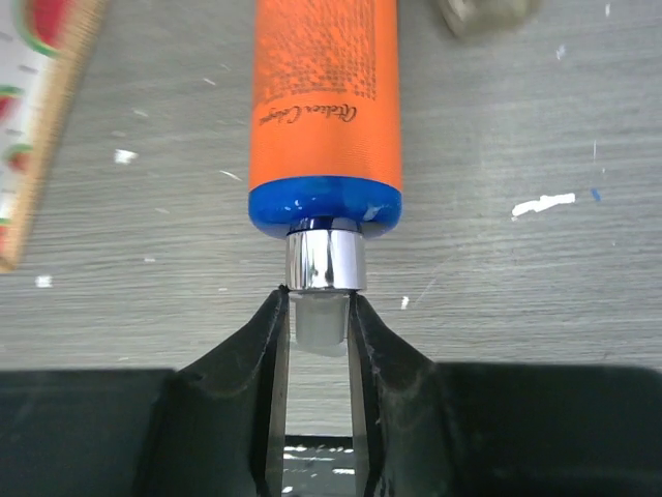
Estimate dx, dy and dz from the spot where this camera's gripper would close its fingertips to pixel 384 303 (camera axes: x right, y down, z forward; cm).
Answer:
(3.7, 1.2, 9.0)

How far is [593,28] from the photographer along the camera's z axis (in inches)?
7.39

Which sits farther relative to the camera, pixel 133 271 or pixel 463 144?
pixel 133 271

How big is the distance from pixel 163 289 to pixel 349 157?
0.174 meters

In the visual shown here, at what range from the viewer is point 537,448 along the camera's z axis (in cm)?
3.0

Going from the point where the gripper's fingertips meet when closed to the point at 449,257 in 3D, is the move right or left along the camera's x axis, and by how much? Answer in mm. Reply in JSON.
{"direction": "right", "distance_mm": 71}

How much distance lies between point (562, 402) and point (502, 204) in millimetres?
201

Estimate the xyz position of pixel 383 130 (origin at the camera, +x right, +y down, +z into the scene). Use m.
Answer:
(0.019, -0.041, 0.136)

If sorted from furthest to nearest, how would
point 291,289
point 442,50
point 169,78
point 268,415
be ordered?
point 169,78 > point 442,50 > point 291,289 > point 268,415

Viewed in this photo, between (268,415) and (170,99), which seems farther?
(170,99)

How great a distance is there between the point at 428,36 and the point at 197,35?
119 mm

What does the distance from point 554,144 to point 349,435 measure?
0.212m

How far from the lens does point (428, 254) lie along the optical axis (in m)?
0.227

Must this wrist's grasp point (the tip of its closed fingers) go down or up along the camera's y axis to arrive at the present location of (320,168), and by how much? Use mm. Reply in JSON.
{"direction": "up", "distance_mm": 45}

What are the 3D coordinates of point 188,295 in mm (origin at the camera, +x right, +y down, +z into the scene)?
(-86, 27, 255)

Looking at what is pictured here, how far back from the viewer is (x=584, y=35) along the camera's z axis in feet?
0.620

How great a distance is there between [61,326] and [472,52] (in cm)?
30.2

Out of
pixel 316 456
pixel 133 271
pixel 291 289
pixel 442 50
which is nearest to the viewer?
pixel 291 289

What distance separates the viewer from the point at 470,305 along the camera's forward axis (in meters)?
0.233

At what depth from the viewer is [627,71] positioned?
0.191m

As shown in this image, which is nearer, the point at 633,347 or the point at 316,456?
the point at 633,347

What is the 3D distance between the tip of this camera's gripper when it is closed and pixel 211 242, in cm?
11.7

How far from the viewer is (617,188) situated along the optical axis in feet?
0.674

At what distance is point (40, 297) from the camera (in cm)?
27.0

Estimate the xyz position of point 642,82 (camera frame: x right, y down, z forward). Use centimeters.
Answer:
(15.1, -8.1, 19.1)

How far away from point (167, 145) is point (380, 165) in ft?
0.482

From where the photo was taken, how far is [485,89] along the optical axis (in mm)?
201
